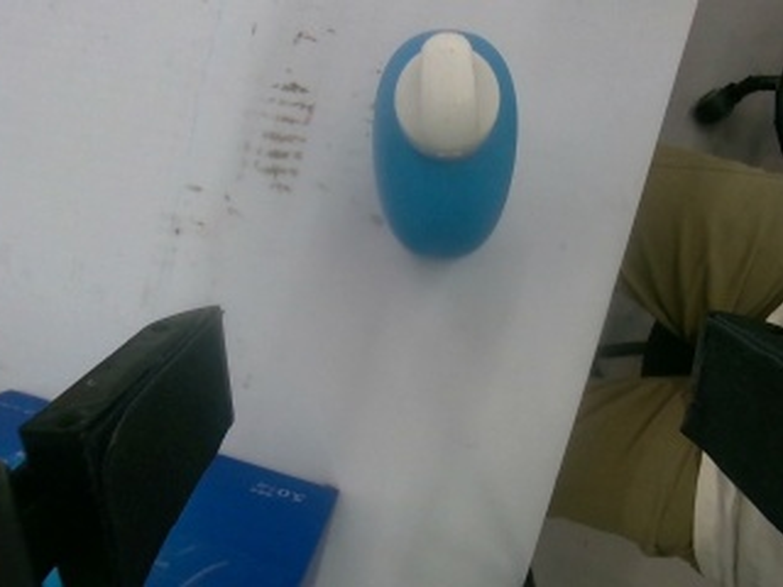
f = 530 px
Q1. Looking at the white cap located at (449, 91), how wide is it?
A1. Something like 32 mm.

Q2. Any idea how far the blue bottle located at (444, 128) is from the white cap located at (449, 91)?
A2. That's roughly 11 mm.

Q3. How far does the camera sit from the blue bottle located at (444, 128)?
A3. Its depth is about 163 mm.

